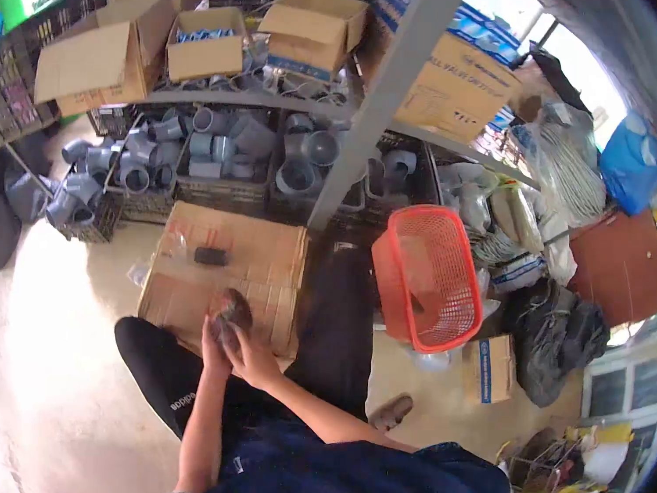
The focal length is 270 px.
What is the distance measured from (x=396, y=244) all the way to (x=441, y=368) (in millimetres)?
726

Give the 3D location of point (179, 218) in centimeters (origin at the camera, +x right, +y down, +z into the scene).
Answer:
(-49.0, -9.5, 79.9)

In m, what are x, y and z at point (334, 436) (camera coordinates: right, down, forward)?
(0.021, 0.357, 0.421)

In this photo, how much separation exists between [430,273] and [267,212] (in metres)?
0.618

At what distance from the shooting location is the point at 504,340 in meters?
1.062

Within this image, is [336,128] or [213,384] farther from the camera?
[336,128]

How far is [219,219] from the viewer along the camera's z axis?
2.812 ft

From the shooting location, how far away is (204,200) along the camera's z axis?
90.9 centimetres

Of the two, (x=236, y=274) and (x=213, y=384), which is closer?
(x=213, y=384)

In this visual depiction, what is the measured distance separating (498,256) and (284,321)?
1.143 metres

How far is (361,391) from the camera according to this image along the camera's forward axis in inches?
40.28

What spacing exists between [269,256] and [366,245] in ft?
1.374

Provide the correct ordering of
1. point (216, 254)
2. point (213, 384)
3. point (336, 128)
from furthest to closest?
point (336, 128)
point (216, 254)
point (213, 384)

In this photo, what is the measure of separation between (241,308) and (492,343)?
114.3 centimetres

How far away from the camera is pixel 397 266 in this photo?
31.84 inches

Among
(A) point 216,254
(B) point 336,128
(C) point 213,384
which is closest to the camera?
(C) point 213,384

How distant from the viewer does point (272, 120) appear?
944mm

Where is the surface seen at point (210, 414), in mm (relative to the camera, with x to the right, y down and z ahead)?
(-214, 320, 404)

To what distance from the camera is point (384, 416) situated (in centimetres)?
99.0

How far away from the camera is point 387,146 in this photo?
1.236 metres

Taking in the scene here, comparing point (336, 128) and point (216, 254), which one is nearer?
point (216, 254)

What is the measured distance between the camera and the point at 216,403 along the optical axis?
43.2 centimetres

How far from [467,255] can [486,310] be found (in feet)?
1.356
